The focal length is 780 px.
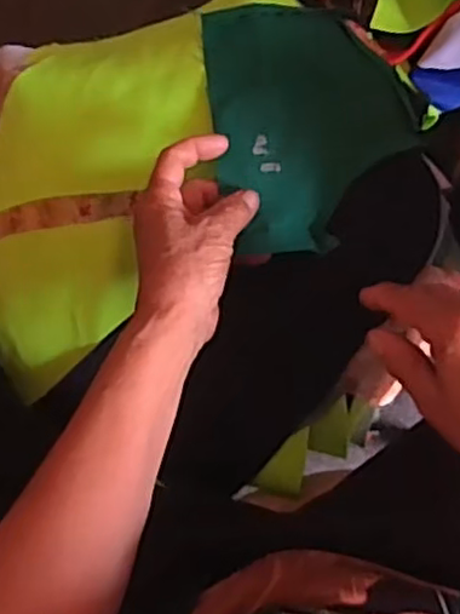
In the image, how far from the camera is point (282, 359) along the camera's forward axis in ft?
2.163

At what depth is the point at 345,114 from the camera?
0.539 meters

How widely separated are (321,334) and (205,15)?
0.268 m

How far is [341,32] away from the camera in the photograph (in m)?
0.570

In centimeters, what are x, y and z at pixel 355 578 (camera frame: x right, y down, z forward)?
(5.9, 12.9, 38.7)

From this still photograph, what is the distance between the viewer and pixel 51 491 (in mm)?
392

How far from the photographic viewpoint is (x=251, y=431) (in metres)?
0.665

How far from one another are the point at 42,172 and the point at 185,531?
314 mm

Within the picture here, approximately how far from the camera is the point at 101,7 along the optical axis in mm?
898

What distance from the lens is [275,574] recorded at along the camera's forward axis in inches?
15.52

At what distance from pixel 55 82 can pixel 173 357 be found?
25.2cm

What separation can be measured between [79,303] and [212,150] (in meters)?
0.146

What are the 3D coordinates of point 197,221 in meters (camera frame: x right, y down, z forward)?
(-0.020, -0.052, 0.463)

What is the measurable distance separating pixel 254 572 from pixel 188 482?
0.864 feet

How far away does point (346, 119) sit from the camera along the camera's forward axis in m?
0.538

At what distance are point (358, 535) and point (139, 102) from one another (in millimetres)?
388

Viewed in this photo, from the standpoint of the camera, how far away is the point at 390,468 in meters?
0.660

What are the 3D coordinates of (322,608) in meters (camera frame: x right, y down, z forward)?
(0.042, 0.137, 0.370)
